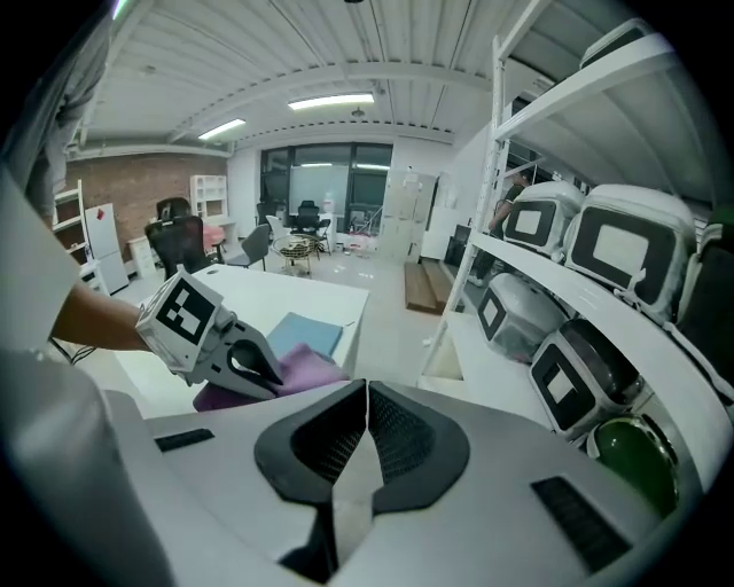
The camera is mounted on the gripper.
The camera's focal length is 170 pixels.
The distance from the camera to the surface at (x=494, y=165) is 0.469 metres.
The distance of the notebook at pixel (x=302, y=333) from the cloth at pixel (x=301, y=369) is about 0.134 metres.
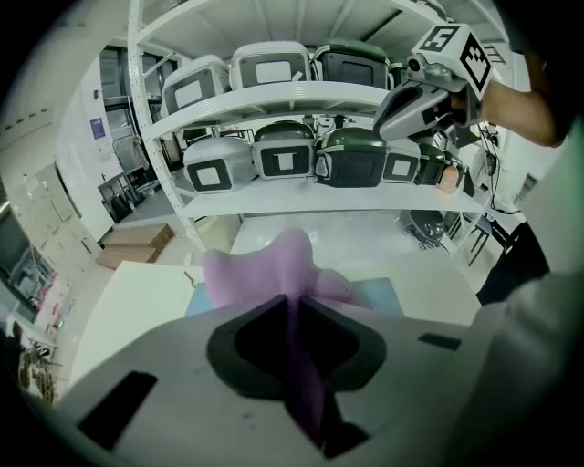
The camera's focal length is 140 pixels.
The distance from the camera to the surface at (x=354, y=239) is 0.979 metres.
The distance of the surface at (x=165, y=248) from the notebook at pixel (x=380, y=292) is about 2.002 metres.
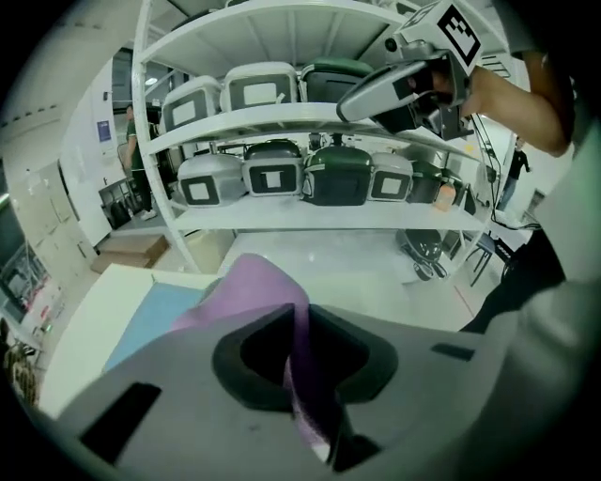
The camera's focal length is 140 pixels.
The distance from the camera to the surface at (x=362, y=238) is 1.171 metres.
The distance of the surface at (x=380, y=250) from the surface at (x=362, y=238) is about 0.195 metres.
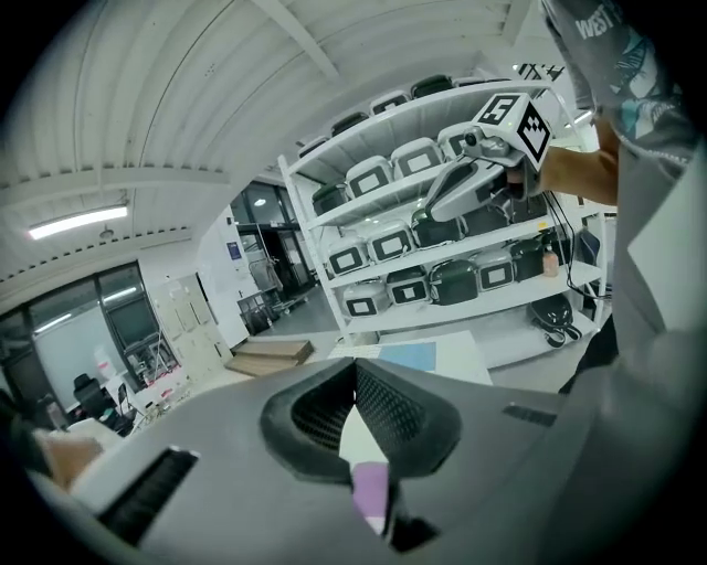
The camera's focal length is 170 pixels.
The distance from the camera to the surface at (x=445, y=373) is 0.408 metres.
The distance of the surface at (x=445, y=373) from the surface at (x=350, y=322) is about 0.893 metres.
